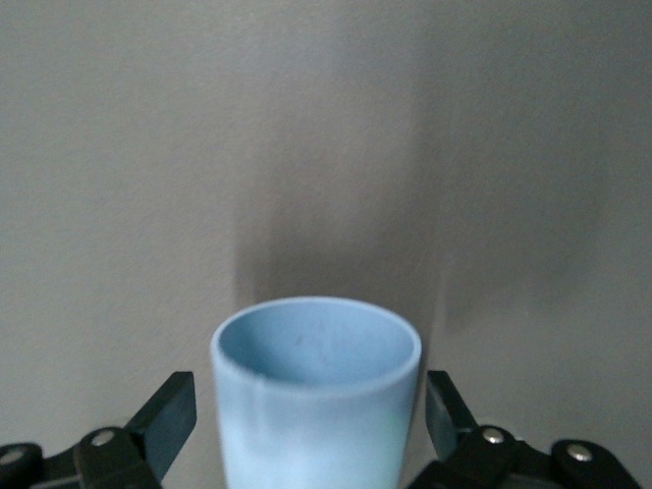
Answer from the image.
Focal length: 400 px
The cup at (315, 408) is how far from the point at (24, 382)?
Roughly 17.8 cm.

The point at (133, 316) is how far from the point at (585, 237)?
Roughly 22.0 cm.

The point at (519, 380) is how far from the point at (475, 382)?
Roughly 2.1 cm.

The point at (383, 284) is how far from the point at (110, 333)?
Roughly 14.0 cm.

Find the depth of the point at (475, 382).
Roughly 19.1 cm.

Tell me if the cup at (315, 408) is nearer to the camera than 5 cm. Reply YES or NO.
NO.

